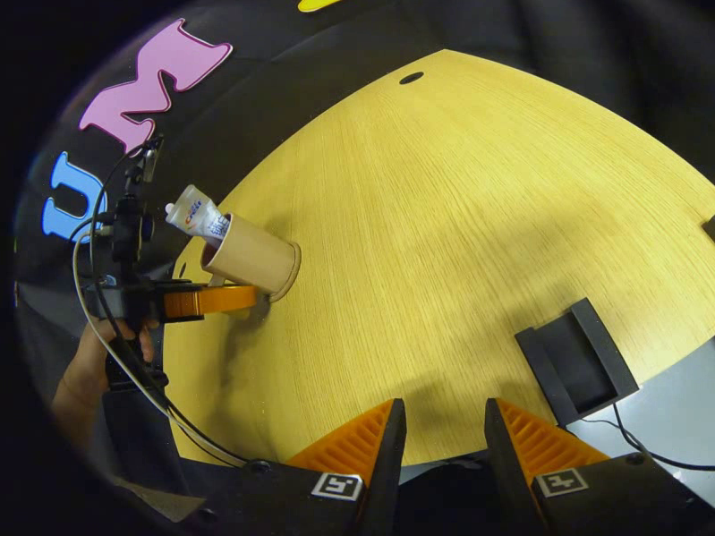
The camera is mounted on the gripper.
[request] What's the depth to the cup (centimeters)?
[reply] 31.5
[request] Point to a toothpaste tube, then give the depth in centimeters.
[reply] (196, 214), 27.5 cm
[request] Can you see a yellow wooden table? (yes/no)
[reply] yes
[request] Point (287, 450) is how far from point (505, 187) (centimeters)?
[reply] 37.8
